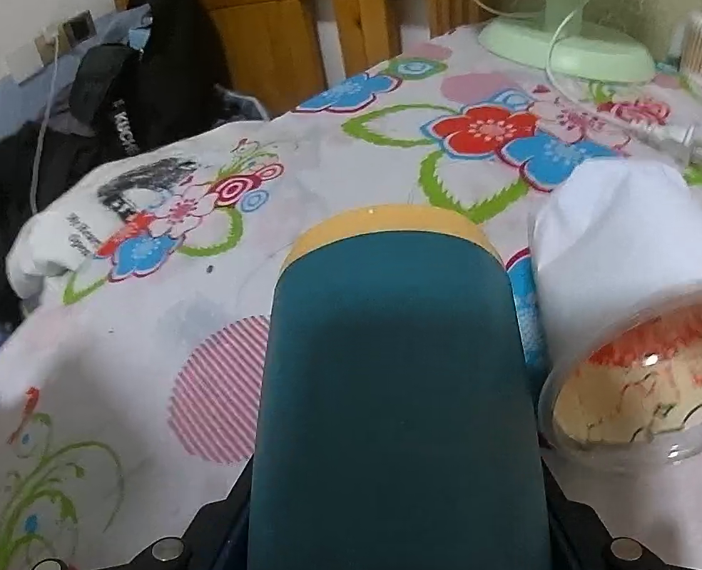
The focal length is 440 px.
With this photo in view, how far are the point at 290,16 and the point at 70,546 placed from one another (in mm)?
743

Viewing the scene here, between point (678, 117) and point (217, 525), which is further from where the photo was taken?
point (678, 117)

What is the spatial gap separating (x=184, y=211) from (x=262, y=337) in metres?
0.11

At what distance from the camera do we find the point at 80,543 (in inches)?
4.58

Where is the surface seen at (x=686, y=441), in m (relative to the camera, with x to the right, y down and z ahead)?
(0.110, 0.048, 0.106)

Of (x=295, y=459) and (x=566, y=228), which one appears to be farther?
(x=566, y=228)

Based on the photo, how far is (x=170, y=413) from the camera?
14.8 cm

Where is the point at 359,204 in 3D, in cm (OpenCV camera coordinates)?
(0.4, -3.9, 20.9)

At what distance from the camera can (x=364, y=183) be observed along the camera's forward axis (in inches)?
8.71

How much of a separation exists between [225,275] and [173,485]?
0.10 metres

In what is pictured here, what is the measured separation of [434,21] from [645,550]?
22.61 inches

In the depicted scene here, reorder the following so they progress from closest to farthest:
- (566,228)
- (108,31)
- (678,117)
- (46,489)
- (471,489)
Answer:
1. (471,489)
2. (566,228)
3. (46,489)
4. (678,117)
5. (108,31)

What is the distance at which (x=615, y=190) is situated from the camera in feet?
0.32

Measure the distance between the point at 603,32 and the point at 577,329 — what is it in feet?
1.40

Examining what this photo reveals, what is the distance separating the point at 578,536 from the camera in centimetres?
6.7

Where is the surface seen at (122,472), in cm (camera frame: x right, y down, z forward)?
(-8.5, 6.4, 13.4)

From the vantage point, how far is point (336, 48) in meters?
0.66

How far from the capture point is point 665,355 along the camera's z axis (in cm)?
11.3

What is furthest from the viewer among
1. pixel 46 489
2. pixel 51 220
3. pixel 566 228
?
pixel 51 220

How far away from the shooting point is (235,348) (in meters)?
0.16

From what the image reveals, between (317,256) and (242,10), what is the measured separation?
2.551 ft

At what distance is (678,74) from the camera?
0.32 metres
